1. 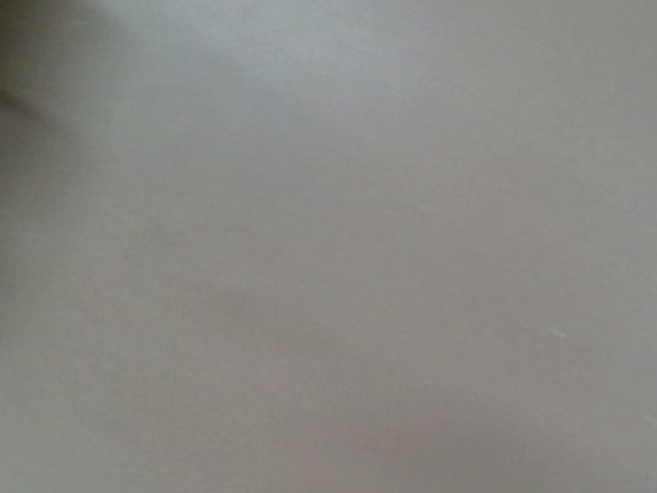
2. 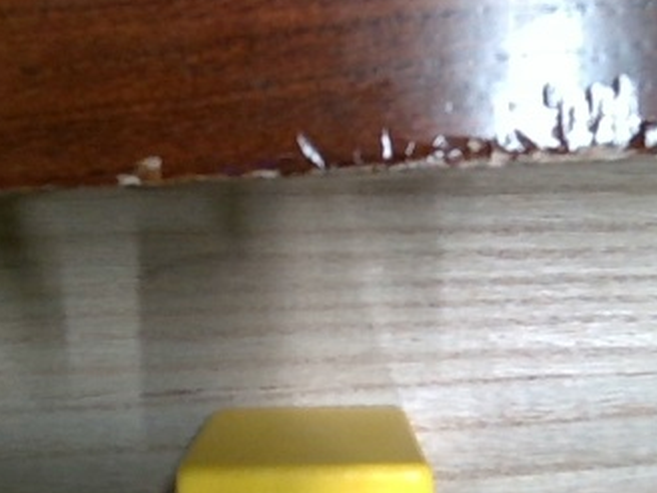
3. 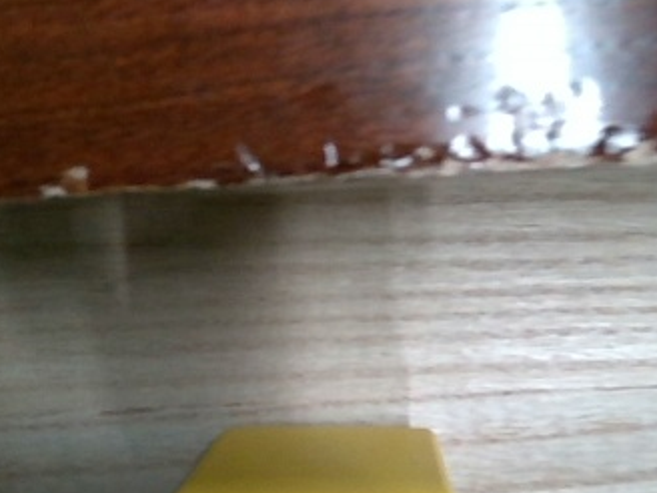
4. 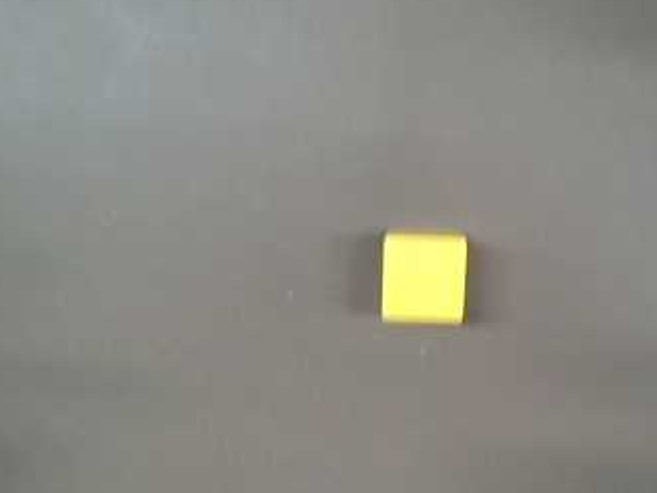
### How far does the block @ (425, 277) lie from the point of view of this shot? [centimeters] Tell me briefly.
47.1 cm, roughly.

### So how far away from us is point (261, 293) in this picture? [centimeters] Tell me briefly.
52.8 cm or so.

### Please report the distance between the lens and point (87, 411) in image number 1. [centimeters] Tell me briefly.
The depth is 59.3 cm.

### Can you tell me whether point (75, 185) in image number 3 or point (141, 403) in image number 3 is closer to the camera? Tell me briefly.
Point (75, 185) in image number 3 is nearer.

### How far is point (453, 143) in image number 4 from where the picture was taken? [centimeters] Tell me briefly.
It's about 50.0 cm away.

